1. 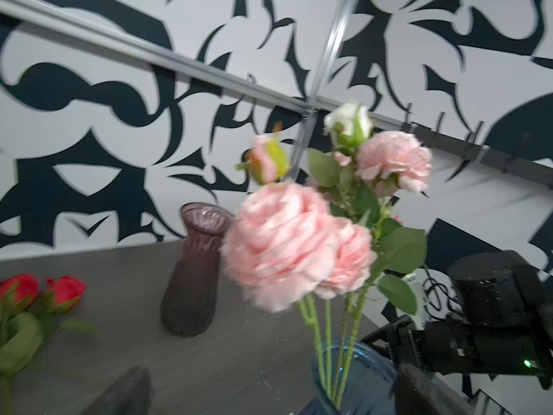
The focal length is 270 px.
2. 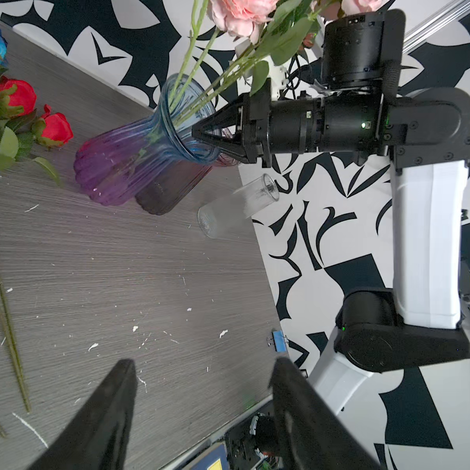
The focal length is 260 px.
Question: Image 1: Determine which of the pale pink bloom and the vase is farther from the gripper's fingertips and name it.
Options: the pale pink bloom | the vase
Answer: the vase

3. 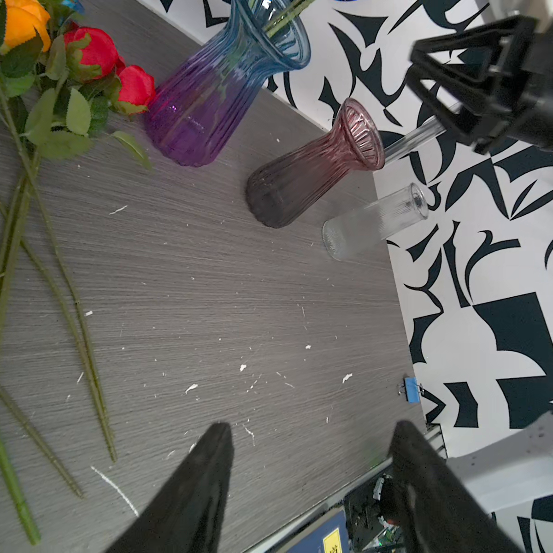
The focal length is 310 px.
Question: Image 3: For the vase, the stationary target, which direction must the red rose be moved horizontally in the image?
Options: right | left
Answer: right

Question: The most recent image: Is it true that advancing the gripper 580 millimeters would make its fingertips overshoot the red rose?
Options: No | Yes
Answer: Yes

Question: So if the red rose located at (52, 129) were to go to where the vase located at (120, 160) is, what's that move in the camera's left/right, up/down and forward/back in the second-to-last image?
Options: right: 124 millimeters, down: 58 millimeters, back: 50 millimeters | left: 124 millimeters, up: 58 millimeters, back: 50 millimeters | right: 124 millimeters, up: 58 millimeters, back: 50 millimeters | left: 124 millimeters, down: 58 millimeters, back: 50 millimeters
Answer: right: 124 millimeters, down: 58 millimeters, back: 50 millimeters

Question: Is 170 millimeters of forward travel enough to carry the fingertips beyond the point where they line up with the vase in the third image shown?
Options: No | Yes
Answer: No

